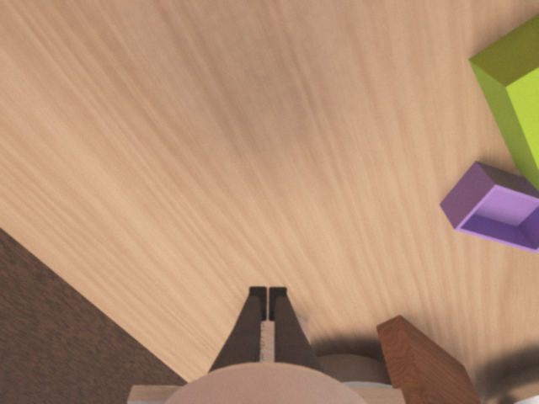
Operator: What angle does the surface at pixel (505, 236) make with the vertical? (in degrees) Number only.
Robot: 1
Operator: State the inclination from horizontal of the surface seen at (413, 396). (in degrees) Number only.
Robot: 90
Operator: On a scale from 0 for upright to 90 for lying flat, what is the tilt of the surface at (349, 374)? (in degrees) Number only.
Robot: 13
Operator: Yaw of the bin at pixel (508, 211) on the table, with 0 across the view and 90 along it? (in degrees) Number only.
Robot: 20
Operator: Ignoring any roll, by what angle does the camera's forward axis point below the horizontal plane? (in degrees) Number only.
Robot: 51
